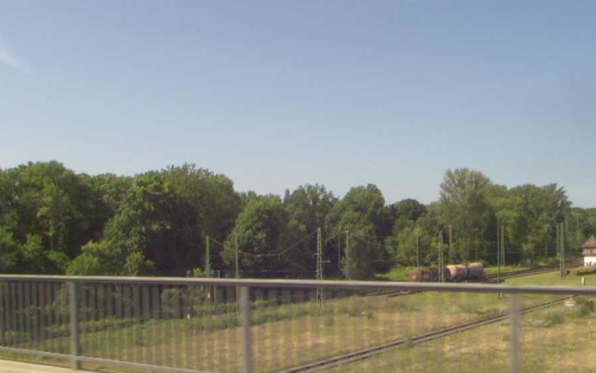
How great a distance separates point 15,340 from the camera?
7521mm

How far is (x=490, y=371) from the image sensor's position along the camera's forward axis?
47201 mm

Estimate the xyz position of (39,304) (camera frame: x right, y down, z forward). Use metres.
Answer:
(-3.00, 1.32, 7.53)

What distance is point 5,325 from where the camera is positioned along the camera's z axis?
25.7ft

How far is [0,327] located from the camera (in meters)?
7.67

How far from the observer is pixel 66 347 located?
7.08m

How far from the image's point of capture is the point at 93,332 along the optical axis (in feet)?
22.4

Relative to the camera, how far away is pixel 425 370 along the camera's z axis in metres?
47.9

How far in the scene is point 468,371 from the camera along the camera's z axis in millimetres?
46887

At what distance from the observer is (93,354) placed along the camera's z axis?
6.75 m
